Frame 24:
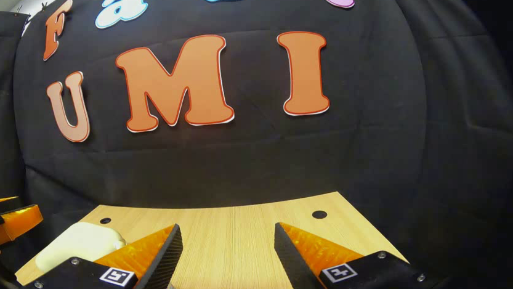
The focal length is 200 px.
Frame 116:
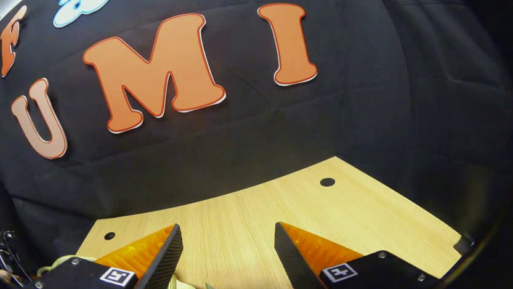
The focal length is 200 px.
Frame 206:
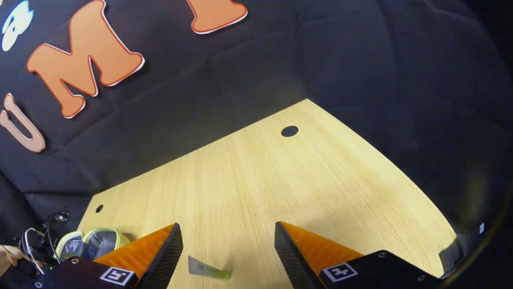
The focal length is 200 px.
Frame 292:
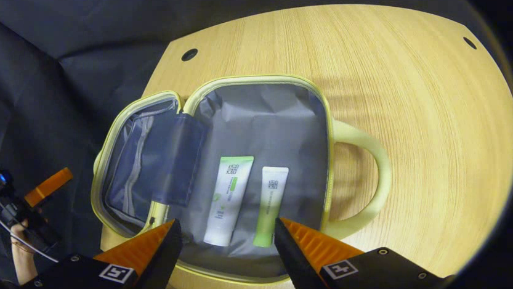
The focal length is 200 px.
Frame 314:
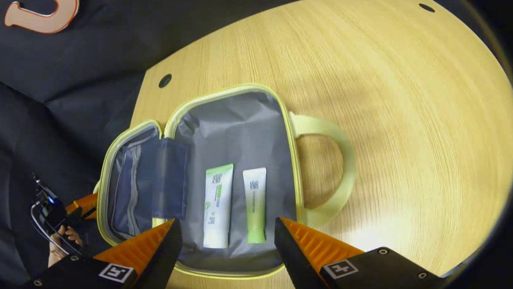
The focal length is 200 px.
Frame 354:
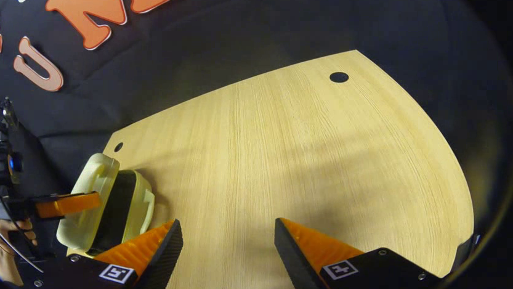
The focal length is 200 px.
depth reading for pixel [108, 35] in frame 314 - 36.0 centimetres
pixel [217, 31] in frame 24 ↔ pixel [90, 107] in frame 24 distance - 51.9 centimetres
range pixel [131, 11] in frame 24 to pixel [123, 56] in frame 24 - 18.7 centimetres
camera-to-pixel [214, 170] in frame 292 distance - 33.1 centimetres
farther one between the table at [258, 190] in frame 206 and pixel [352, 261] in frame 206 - the table at [258, 190] in frame 206
